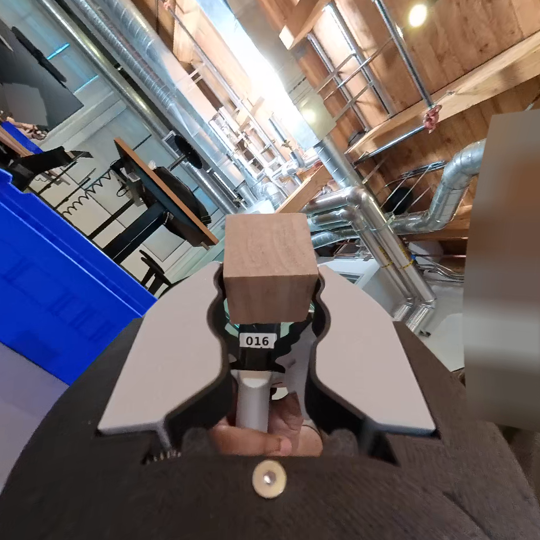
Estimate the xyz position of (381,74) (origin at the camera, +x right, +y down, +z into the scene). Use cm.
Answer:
(106.3, -182.9, 277.2)

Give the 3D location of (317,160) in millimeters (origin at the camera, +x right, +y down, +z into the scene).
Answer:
(558, -1226, 3300)

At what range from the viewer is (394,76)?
2699mm

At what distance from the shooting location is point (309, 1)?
235.2cm

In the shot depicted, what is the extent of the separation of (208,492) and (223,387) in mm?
26

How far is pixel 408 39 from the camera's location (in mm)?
2389

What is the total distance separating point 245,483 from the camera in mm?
47

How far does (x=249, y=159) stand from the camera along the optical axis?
5.02m

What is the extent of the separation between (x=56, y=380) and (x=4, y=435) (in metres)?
0.10

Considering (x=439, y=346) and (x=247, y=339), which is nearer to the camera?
(x=247, y=339)

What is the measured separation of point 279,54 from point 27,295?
114.77 inches

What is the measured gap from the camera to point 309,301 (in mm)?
127

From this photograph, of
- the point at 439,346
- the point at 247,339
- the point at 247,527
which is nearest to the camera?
the point at 247,527

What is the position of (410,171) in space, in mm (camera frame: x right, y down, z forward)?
(1639, -1123, 3319)

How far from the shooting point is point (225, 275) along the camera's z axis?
113 mm

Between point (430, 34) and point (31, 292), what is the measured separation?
3.06m

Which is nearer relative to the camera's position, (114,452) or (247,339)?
(114,452)

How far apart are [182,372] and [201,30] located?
527.7 centimetres

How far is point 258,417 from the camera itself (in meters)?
0.22

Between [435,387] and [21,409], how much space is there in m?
0.30

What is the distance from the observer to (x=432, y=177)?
3.17m

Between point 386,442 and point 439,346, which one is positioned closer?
point 386,442

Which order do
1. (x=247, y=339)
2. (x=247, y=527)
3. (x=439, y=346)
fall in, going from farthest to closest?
(x=439, y=346) > (x=247, y=339) > (x=247, y=527)
